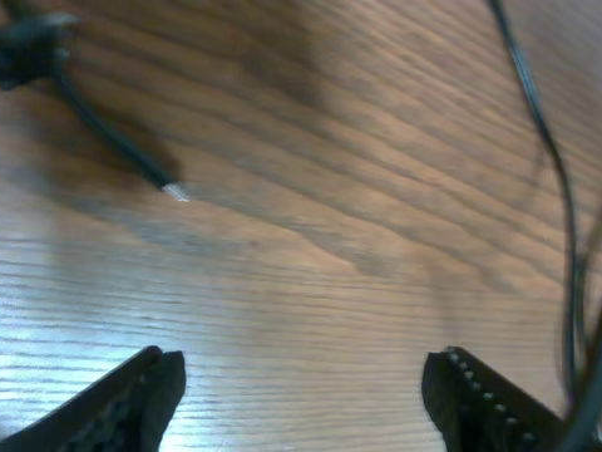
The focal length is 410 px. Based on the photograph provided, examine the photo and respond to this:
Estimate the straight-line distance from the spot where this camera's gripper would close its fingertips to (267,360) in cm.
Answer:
8.0

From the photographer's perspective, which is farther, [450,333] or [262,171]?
[450,333]

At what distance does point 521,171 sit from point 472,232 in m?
0.05

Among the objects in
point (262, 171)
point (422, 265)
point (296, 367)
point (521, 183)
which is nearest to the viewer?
point (262, 171)

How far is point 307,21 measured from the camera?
0.15 m

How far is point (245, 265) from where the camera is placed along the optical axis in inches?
6.24

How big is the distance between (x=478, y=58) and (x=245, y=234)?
0.14m

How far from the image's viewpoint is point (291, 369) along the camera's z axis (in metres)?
0.18

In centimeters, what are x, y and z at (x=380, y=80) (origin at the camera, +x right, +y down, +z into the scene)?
(3.3, -6.1, 17.1)

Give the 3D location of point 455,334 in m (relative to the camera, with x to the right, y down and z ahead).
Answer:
(0.083, 0.058, 0.218)

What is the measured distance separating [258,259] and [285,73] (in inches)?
2.81

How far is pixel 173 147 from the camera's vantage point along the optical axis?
0.459 feet

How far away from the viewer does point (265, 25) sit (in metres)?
0.15

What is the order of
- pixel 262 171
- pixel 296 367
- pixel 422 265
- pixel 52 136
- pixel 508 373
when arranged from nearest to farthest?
pixel 52 136 < pixel 262 171 < pixel 296 367 < pixel 422 265 < pixel 508 373

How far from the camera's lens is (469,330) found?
8.76 inches

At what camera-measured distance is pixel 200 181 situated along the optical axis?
0.15 metres

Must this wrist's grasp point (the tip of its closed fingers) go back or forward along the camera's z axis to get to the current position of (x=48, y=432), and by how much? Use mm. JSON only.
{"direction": "back", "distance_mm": 36}

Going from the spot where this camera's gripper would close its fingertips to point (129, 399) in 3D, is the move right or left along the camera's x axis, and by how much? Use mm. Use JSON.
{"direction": "left", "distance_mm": 33}

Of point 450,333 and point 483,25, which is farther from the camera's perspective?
point 450,333

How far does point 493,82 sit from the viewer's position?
7.84 inches

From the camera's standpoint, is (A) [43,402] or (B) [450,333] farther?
(B) [450,333]

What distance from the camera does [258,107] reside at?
151 millimetres

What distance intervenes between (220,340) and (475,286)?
14.0cm

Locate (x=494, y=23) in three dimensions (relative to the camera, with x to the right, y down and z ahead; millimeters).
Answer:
(93, -97, 193)

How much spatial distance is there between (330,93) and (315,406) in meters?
0.14

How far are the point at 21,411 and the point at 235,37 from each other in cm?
14.5

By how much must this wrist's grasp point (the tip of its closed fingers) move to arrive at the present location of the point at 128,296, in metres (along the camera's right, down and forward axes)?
(-0.060, -0.009, 0.047)
